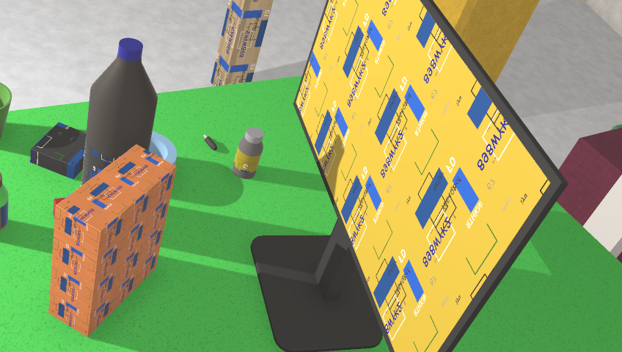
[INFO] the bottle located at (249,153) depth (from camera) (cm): 119.8
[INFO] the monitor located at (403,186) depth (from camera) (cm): 82.5
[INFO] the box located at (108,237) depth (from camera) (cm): 81.7
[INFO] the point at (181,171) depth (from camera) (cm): 120.4
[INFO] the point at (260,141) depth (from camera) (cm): 119.7
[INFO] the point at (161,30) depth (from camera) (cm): 313.5
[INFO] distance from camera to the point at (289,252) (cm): 111.7
